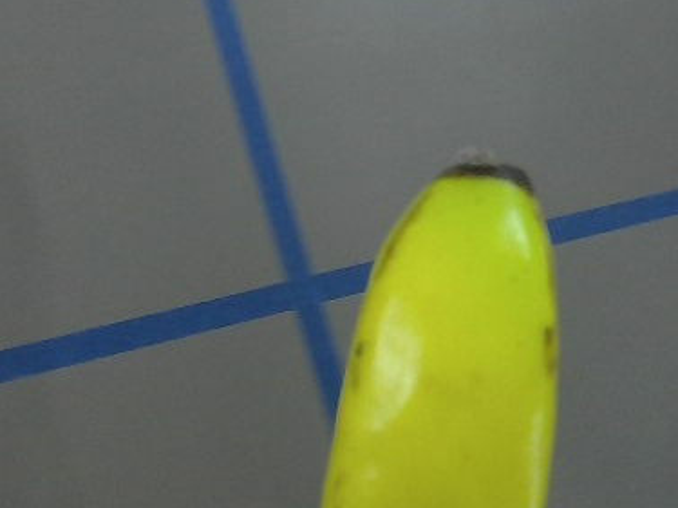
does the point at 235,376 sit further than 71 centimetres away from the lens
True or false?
false
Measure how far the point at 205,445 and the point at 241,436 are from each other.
1.2 centimetres
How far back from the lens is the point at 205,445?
28.4 centimetres
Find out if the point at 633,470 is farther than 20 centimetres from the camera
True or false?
true
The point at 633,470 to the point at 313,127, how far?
16.6 centimetres
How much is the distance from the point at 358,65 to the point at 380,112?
2.1 centimetres
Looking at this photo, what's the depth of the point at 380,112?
31.3 centimetres
